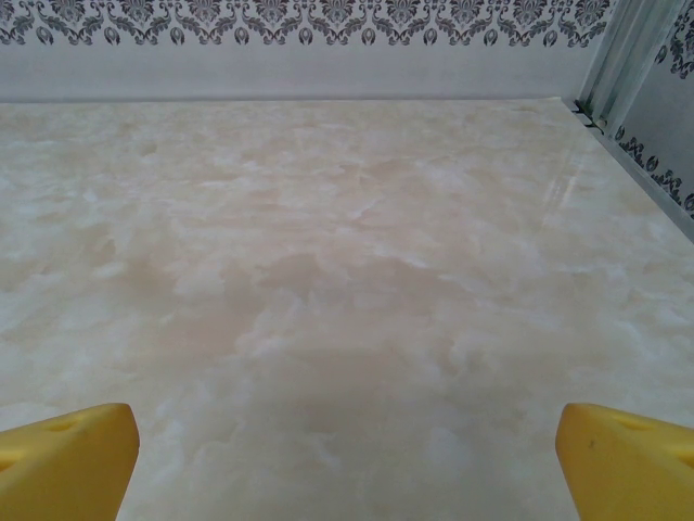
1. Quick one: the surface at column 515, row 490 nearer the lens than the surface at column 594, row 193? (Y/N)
Y
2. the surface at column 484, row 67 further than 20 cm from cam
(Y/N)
Y
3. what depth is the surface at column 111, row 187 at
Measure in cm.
29.7 cm
